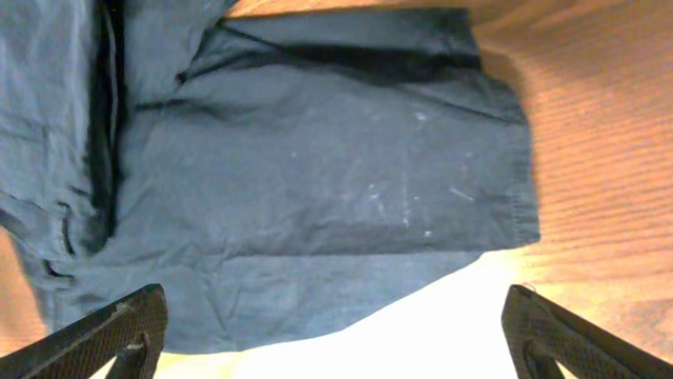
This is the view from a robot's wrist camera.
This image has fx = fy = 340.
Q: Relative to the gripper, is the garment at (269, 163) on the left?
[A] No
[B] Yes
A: [B]
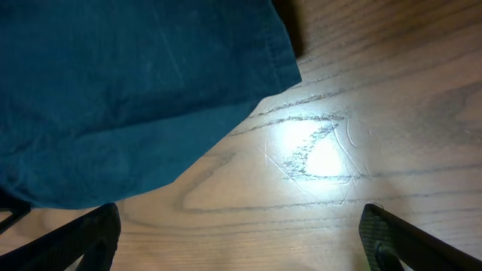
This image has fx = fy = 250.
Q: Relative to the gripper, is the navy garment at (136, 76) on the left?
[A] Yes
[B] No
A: [A]
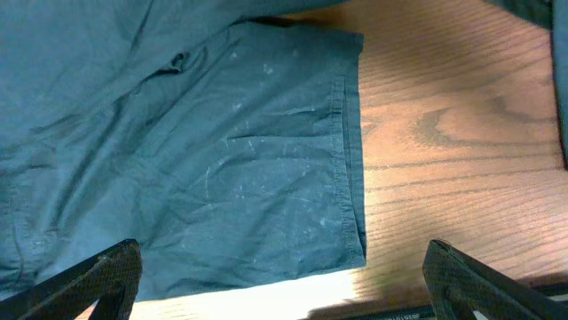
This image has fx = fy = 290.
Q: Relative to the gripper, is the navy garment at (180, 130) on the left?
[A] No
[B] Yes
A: [B]
